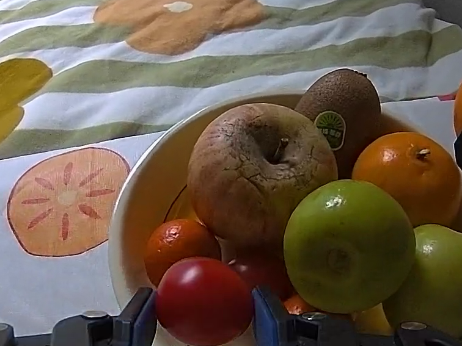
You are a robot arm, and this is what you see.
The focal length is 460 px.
If objects are stored in an array ordered by image column, with index 0 at the left, which gets the last index: the kiwi or the red tomato seen at column 205, row 304? -> the kiwi
After swapping the kiwi with the red tomato seen at column 205, row 304, is the kiwi on the right or left side of the red tomato seen at column 205, row 304, as seen by the camera? -> left
With y growing downward, would a filter keeping objects whose y is smaller than the y of the red tomato seen at column 205, row 304 keep the kiwi? -> yes
A rangefinder aimed at the kiwi accidentally measured the red tomato seen at column 205, row 304 instead. Is the resulting reading for the kiwi too low or too high? -> too low
